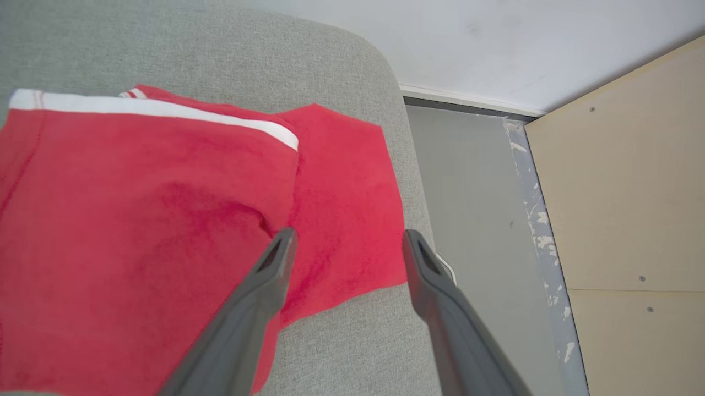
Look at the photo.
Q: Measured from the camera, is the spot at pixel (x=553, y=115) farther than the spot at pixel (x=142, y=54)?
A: yes
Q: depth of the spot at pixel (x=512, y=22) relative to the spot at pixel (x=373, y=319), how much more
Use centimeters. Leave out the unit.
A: 23.8
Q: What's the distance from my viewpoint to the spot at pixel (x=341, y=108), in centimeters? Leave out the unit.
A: 28.6
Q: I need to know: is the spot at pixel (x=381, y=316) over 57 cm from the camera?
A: no
